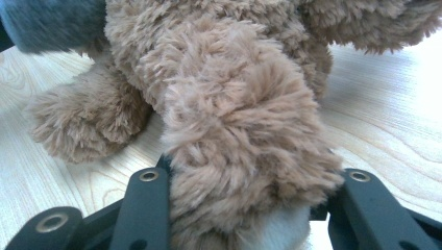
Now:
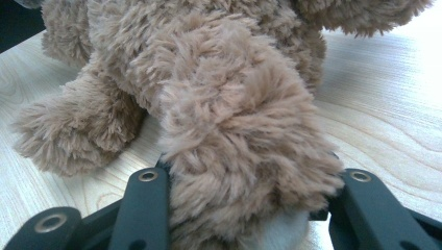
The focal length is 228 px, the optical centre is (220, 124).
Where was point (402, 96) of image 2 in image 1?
[403, 107]
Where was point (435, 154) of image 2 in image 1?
[432, 165]
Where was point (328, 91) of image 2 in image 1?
[332, 99]
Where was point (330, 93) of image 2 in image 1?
[334, 101]
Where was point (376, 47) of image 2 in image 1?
[380, 58]
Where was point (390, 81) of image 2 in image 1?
[392, 92]
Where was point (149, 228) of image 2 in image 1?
on the gripper
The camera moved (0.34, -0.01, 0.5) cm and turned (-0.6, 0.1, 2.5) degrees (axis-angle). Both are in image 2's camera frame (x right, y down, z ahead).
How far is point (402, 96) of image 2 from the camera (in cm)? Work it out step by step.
Same point in image 1: (403, 107)
Lens distortion: small
With the camera's turn undone = (403, 107) rotated by (0.6, -0.1, -2.5) degrees = (402, 97)
Shift in y = 97 - 96 = 1 px, too small to triangulate
Estimated depth: about 13.9 cm
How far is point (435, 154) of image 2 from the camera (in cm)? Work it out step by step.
Same point in image 1: (432, 165)
Lens distortion: small
With the camera's turn undone = (432, 165) rotated by (0.6, -0.1, -2.5) degrees = (432, 153)
Shift in x = 432 - 435 = -3 px, too small to triangulate
Estimated depth: about 11.2 cm
